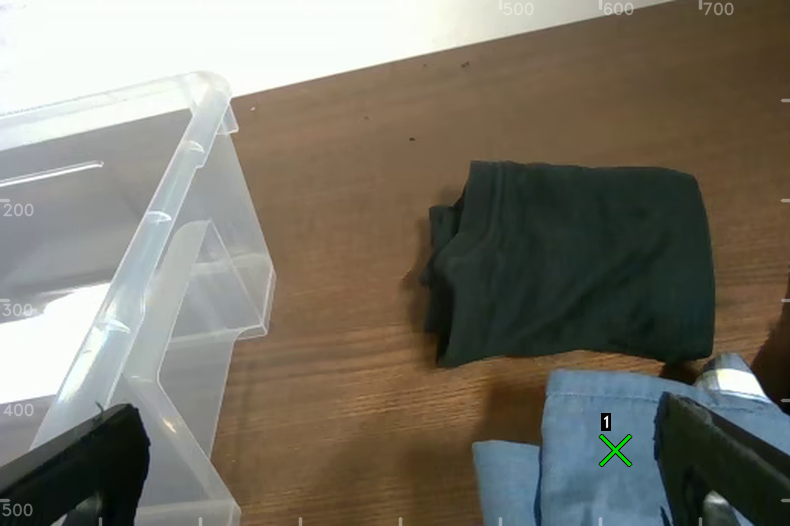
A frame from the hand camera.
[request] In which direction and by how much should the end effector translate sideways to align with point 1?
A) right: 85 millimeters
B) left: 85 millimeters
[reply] A
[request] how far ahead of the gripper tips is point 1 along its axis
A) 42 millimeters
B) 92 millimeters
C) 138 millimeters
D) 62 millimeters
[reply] D
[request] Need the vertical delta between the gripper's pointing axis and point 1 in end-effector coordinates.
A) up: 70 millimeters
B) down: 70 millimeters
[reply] B
